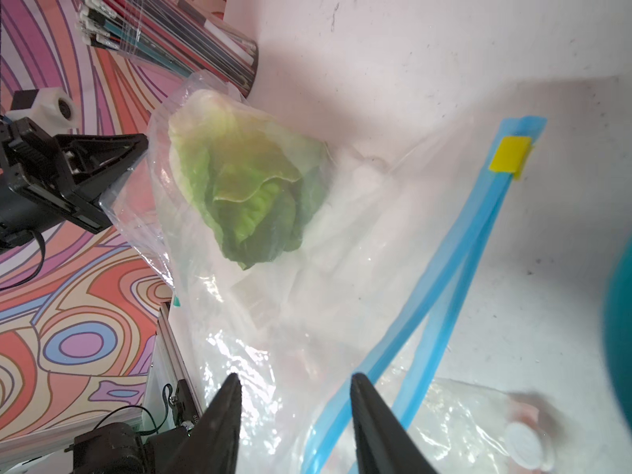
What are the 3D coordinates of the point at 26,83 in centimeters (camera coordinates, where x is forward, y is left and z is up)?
(35.7, 42.9, 21.2)

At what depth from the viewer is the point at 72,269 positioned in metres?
0.457

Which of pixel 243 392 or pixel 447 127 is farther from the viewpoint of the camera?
pixel 243 392

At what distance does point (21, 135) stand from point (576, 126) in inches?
14.74

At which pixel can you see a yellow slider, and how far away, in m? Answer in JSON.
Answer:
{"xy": [509, 158], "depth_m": 0.127}

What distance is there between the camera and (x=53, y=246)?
1.405 ft

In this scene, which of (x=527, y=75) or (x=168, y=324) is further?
(x=168, y=324)

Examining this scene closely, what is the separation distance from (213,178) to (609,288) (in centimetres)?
21.1

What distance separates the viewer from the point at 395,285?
0.584 ft

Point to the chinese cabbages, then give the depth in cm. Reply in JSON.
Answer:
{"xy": [249, 184], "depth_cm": 18.4}

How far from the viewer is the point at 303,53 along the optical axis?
0.275m

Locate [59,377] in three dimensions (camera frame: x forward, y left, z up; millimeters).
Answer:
(496, 521, -267)

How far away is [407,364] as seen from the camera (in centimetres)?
17.3

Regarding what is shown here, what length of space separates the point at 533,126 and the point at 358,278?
123mm

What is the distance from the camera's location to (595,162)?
0.400 feet

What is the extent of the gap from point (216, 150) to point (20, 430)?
730mm

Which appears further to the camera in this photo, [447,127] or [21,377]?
[21,377]

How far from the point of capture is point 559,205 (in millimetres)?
129

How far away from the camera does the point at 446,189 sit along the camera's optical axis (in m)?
0.160
